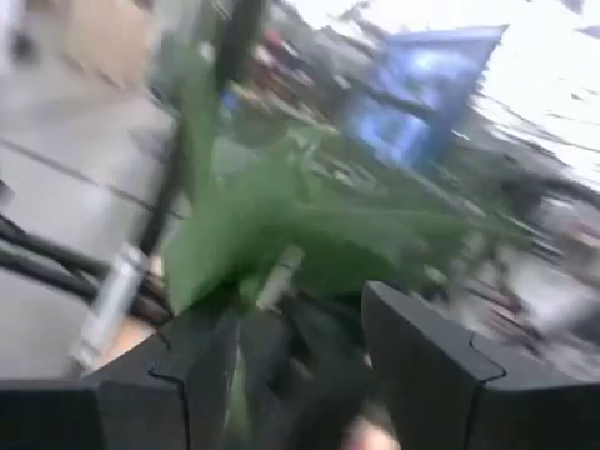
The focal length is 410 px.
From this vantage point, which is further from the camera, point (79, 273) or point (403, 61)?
point (403, 61)

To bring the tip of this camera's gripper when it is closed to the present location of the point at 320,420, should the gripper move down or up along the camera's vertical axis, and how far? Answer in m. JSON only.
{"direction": "down", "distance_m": 0.065}

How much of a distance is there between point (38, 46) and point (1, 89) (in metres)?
1.426

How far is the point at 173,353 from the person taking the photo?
6.5cm

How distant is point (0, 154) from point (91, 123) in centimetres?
131.0

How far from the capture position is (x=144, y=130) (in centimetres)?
416.5

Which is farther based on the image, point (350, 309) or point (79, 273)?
point (79, 273)

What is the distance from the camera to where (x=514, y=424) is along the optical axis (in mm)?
55

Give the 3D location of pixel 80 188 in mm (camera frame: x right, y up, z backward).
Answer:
(-1445, 243, -2544)

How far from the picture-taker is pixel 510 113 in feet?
12.400

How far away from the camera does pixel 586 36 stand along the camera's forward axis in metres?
3.596

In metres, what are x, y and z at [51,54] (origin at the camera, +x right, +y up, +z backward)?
(-2.860, 1.970, -4.405)

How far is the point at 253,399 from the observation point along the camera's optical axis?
0.547 feet

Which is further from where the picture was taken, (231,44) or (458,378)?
(231,44)

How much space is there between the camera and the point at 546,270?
399.8 centimetres

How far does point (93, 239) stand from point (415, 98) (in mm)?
1852

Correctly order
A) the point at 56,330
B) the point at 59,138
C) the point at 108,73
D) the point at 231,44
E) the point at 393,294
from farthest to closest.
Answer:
the point at 108,73 → the point at 59,138 → the point at 56,330 → the point at 231,44 → the point at 393,294

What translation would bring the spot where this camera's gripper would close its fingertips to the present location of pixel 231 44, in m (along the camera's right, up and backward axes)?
(-0.075, 0.217, -0.329)

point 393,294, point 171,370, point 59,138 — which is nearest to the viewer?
point 171,370

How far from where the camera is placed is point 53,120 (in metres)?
3.245

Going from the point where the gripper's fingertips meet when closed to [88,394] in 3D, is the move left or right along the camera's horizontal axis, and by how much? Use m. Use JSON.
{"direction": "left", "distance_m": 0.019}

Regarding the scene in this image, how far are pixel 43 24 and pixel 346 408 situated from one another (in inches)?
219.56

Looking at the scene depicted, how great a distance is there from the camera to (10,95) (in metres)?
3.274

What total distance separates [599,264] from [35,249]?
179.98 inches

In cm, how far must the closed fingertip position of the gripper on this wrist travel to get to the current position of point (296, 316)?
10.5

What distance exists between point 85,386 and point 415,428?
6.8cm

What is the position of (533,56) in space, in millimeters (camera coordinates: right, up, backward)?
(1985, 1441, -3654)
